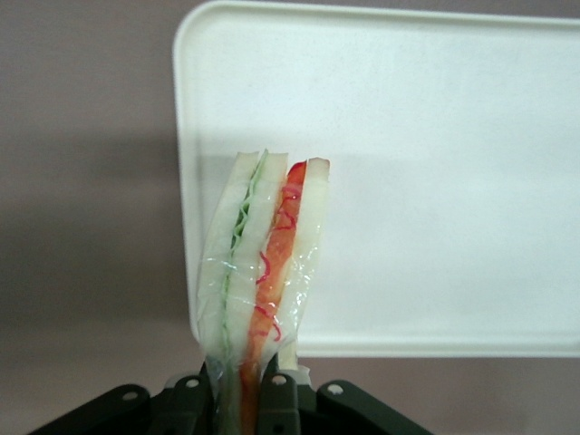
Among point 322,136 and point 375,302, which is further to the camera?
point 375,302

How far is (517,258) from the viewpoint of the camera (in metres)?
0.293

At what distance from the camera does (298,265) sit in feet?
0.428

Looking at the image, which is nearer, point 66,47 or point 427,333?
point 66,47

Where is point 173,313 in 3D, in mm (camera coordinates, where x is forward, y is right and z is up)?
(299, -102, -78)

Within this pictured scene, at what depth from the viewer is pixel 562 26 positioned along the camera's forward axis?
236 mm

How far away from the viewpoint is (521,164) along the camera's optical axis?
10.52 inches

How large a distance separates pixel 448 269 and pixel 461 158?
0.306ft

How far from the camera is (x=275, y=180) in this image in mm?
146

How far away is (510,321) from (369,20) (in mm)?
278

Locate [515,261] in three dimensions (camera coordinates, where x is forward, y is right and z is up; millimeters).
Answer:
(294, 187, -33)

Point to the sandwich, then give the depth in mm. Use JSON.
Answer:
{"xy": [263, 272], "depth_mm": 127}

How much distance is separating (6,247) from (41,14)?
17.3 centimetres

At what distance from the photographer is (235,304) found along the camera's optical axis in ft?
0.403

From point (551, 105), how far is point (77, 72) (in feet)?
1.098

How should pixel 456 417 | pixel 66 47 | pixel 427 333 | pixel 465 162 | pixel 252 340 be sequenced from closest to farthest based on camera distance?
pixel 252 340 < pixel 66 47 < pixel 465 162 < pixel 427 333 < pixel 456 417

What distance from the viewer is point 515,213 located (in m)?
0.280

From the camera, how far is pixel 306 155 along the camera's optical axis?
0.260 metres
